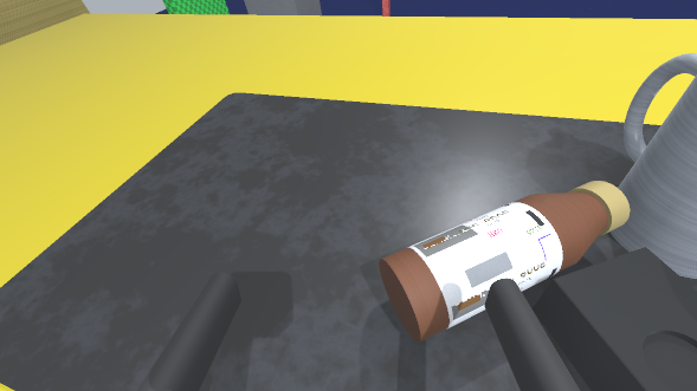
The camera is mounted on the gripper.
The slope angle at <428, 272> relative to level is 10°.
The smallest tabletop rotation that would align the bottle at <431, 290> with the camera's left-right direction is 22°.
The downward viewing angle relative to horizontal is 44°.
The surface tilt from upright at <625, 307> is 90°.
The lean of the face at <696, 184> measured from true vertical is 0°.
